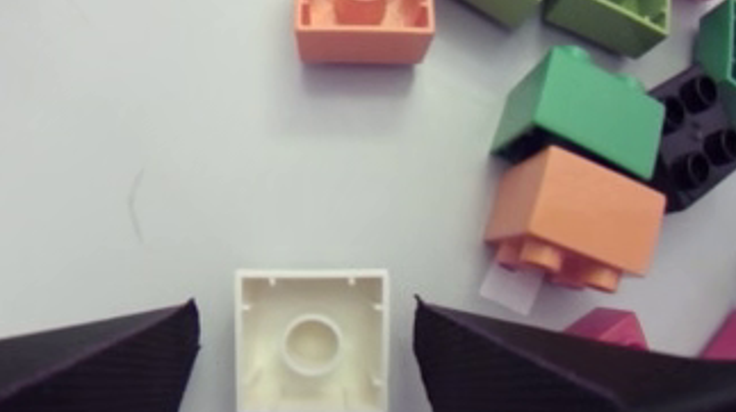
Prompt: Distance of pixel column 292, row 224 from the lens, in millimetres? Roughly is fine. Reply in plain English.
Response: 127 mm, roughly.

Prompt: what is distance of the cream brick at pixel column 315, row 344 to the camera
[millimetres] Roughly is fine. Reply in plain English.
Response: Looks like 102 mm.

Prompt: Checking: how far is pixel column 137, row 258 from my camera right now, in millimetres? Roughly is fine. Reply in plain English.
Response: About 123 mm.

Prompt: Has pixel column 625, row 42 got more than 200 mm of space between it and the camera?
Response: No.

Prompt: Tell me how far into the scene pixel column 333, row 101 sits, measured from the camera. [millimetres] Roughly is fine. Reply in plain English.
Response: Estimated at 131 mm.

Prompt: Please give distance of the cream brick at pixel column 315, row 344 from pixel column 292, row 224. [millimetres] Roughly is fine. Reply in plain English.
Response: Looks like 35 mm.

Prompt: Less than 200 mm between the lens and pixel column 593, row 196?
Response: Yes.

